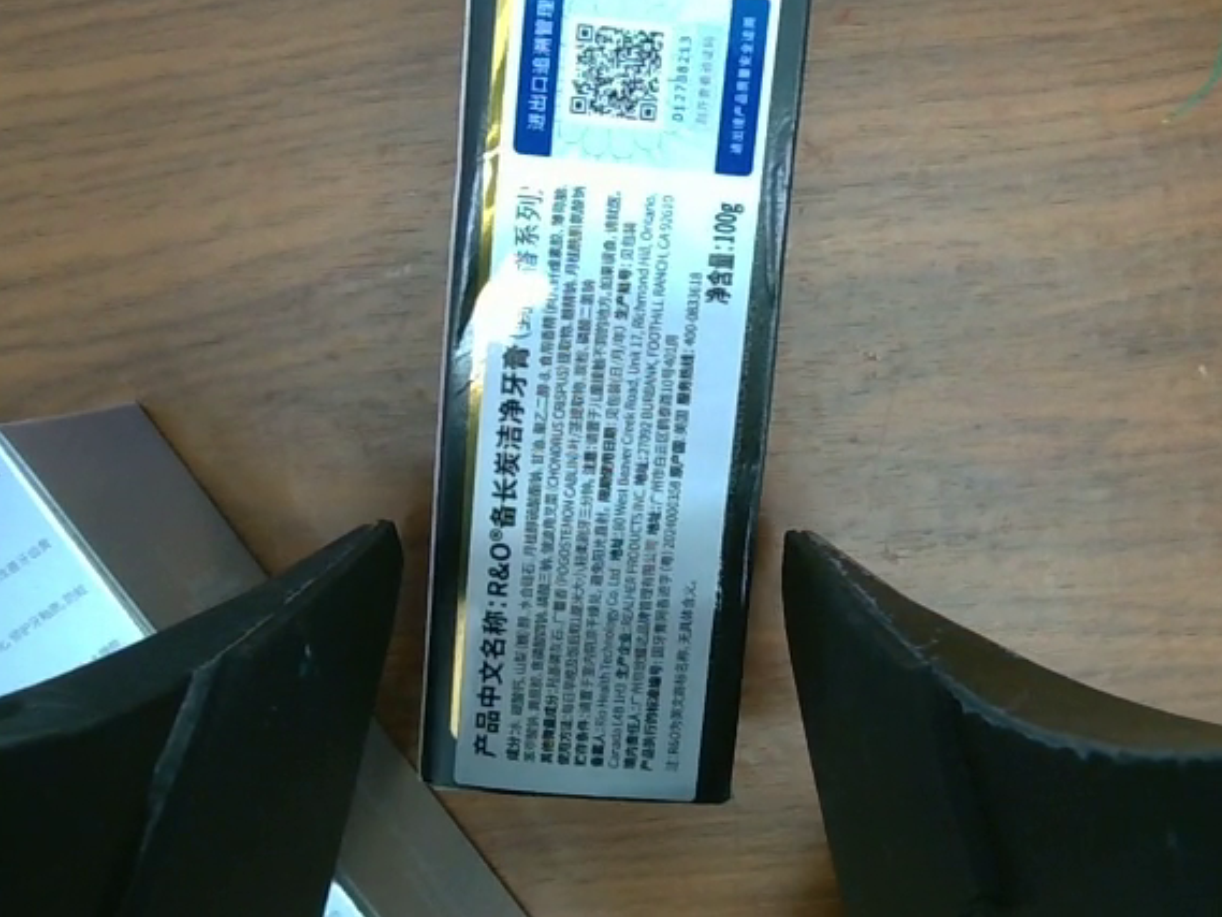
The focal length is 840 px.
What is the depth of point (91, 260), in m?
0.16
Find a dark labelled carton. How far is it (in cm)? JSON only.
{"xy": [611, 383], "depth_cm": 11.8}
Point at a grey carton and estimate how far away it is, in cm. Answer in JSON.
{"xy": [41, 557], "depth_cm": 12.3}
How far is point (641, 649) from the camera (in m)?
0.12
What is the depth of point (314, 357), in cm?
15.8
